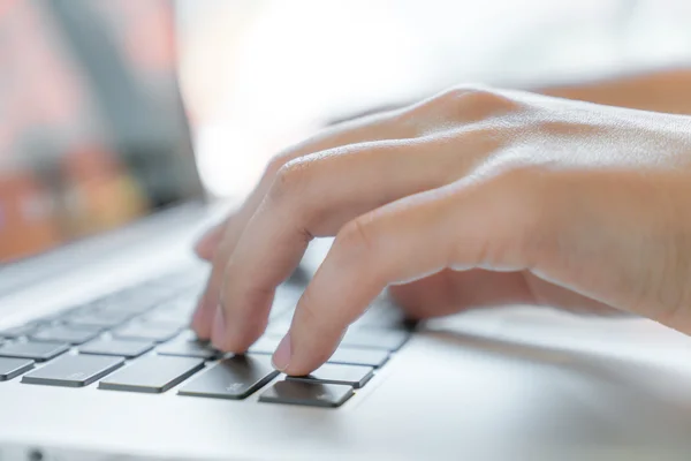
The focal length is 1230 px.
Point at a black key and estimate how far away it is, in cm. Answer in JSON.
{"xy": [152, 373], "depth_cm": 20.7}
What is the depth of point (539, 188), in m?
0.196
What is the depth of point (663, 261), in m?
0.197
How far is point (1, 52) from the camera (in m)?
0.296
